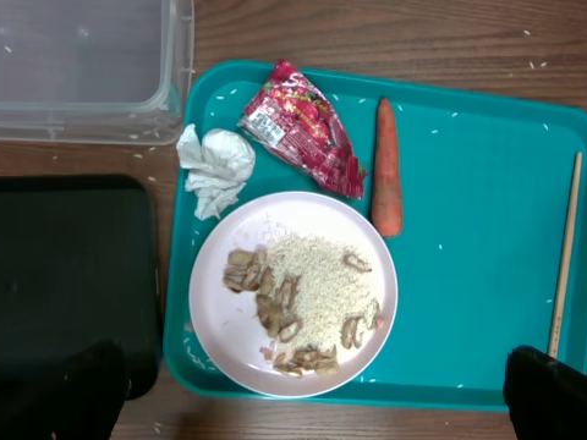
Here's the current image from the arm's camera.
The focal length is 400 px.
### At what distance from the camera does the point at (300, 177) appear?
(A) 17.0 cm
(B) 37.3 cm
(B)

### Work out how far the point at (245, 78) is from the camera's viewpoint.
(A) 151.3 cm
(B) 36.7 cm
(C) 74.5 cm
(B)

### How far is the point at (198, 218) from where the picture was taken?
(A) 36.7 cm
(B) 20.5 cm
(A)

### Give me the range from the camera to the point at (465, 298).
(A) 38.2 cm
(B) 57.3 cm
(A)

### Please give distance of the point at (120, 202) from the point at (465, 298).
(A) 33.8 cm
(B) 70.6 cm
(A)

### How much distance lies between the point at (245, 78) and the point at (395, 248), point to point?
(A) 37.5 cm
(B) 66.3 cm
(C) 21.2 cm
(C)

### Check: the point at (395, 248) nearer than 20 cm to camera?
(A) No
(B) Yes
(A)

